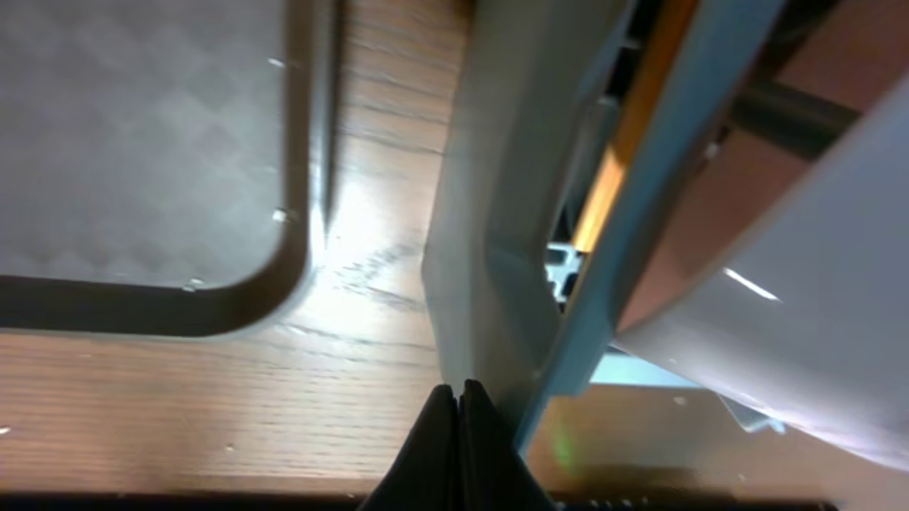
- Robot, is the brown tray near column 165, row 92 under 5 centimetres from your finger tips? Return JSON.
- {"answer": false}
